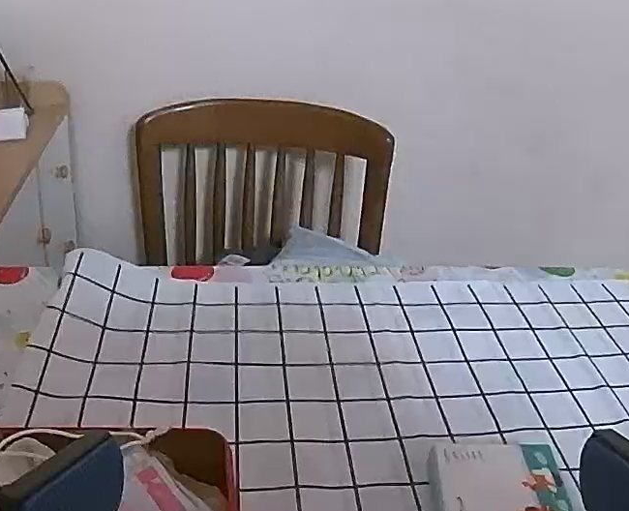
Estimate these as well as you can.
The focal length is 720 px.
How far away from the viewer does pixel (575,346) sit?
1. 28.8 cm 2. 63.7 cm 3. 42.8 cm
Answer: 2
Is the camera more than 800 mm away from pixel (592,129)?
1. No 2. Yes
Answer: 2
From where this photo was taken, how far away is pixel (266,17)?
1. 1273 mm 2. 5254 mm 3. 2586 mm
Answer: 1
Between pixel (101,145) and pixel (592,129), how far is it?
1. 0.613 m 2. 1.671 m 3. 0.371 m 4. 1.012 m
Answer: 4
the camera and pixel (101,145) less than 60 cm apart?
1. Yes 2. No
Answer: 2
